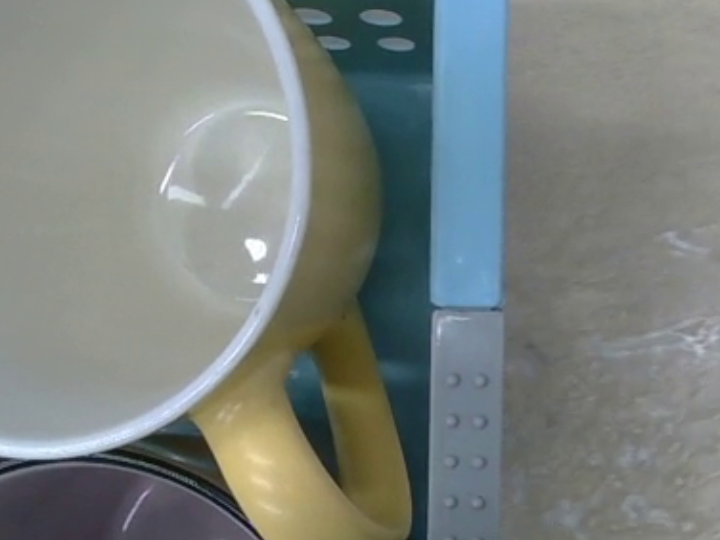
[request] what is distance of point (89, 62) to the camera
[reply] 16.0 cm
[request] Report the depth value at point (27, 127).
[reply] 16.2 cm
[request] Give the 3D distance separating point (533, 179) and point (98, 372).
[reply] 11.2 cm
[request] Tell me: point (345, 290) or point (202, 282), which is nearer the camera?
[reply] Point (345, 290)
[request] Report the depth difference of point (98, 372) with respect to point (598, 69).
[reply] -5.4 cm
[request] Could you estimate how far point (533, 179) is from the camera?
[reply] 20.7 cm
